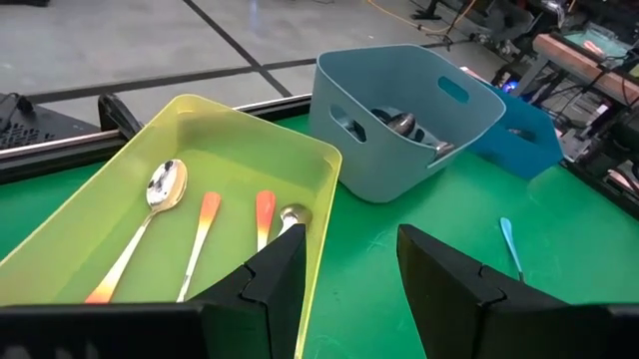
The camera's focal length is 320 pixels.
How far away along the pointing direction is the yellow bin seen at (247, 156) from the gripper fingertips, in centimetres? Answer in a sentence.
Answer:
In the gripper's forward direction, the gap from the tips to the yellow bin seen at (247, 156) measures 27 cm.
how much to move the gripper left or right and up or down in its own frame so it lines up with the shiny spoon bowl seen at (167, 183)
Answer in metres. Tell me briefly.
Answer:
Shift 0.16 m left and 0.05 m down.
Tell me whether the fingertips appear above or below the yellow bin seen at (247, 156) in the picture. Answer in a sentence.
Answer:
In the picture, the fingertips are below the yellow bin seen at (247, 156).
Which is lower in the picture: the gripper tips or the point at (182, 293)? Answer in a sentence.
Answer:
The point at (182, 293) is lower in the picture.
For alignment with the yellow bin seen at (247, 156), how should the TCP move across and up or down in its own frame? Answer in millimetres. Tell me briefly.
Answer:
The gripper should go 99 mm left and 44 mm down.
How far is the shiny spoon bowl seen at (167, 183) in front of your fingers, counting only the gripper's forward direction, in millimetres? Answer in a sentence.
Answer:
Along the tool axis, the shiny spoon bowl seen at (167, 183) sits beyond the tool tip by 196 mm.
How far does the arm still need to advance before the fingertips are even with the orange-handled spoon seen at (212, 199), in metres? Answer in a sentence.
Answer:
The axial distance from the jaws to the orange-handled spoon seen at (212, 199) is 0.21 m.
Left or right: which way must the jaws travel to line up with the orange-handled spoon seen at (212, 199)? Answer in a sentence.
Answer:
For alignment with the orange-handled spoon seen at (212, 199), the direction of travel is left.
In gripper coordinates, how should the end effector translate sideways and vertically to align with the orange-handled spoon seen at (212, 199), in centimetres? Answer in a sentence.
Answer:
It's 12 cm left and 7 cm down in the gripper's frame.
